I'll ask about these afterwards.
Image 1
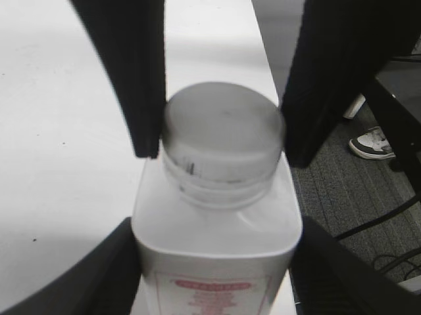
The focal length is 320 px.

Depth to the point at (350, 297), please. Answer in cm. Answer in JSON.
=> {"answer_cm": 7.4}
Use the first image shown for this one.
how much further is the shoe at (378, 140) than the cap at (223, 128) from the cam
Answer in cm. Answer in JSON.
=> {"answer_cm": 113.7}
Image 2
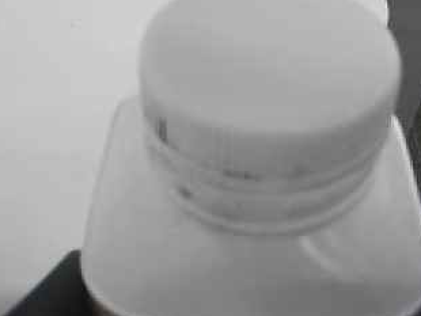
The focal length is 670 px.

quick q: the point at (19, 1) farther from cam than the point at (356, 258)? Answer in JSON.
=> {"answer": true}
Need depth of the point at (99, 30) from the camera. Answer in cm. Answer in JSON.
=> {"answer_cm": 28.5}
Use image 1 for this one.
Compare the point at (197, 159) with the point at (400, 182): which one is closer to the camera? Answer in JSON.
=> {"answer": "point at (197, 159)"}
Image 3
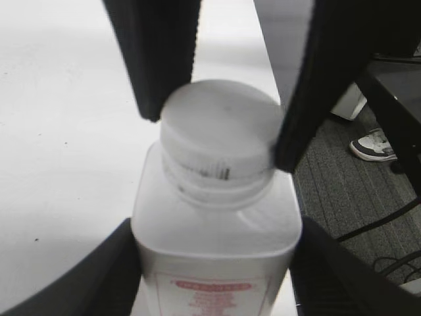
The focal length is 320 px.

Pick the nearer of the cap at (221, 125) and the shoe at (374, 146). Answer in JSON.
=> {"answer": "cap"}
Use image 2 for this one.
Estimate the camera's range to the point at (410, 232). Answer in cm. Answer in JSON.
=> {"answer_cm": 10.7}
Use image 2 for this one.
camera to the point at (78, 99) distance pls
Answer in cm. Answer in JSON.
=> {"answer_cm": 25.8}
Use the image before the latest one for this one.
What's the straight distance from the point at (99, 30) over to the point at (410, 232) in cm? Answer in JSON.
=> {"answer_cm": 20.7}
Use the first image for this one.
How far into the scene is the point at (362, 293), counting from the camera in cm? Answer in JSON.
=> {"answer_cm": 7.2}
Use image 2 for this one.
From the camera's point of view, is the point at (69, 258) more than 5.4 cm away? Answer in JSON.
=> {"answer": true}
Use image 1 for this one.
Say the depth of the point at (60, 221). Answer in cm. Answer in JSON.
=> {"answer_cm": 20.3}
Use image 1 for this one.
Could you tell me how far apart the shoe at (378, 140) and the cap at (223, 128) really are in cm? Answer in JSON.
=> {"answer_cm": 130.0}
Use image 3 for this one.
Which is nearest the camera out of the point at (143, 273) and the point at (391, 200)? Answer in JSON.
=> {"answer": "point at (143, 273)"}
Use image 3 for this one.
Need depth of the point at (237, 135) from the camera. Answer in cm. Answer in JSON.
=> {"answer_cm": 9.3}
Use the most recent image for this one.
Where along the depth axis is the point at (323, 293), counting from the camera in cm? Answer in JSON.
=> {"answer_cm": 9.1}
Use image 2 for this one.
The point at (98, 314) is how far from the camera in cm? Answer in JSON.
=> {"answer_cm": 10.9}
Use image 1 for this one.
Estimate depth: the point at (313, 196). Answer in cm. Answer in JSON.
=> {"answer_cm": 106.4}
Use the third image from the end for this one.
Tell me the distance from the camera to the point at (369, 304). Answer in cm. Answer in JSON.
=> {"answer_cm": 6.8}
